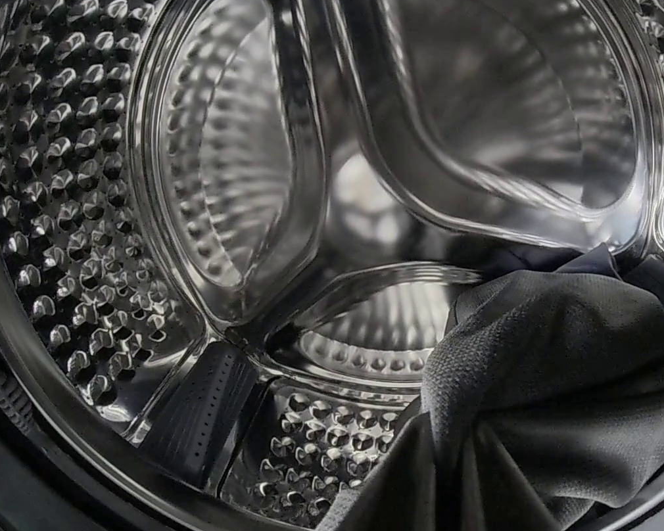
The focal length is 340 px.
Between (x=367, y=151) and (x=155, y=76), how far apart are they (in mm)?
228

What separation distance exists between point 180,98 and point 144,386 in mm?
277

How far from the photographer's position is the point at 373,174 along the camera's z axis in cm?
25.9

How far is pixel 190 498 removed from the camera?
0.211 meters

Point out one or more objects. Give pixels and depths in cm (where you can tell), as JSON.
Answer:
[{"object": "dark grey garment", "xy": [570, 376]}, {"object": "drum", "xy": [243, 128], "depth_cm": 31.5}]

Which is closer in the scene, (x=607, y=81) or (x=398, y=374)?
(x=607, y=81)

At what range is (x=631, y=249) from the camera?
0.233 m

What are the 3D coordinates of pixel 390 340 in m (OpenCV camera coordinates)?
(0.061, 0.082, 0.371)

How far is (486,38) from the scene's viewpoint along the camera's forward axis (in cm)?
20.7

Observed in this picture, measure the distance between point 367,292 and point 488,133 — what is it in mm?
184

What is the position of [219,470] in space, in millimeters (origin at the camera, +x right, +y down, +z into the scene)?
(-115, 190, 306)

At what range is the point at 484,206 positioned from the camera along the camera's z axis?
247 millimetres

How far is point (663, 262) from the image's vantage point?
20.4 cm

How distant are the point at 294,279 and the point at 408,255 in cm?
12.0

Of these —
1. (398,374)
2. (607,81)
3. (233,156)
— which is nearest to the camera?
(607,81)

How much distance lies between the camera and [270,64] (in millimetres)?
268

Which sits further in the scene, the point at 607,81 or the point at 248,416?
the point at 248,416

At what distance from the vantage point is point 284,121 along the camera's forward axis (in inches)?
10.90
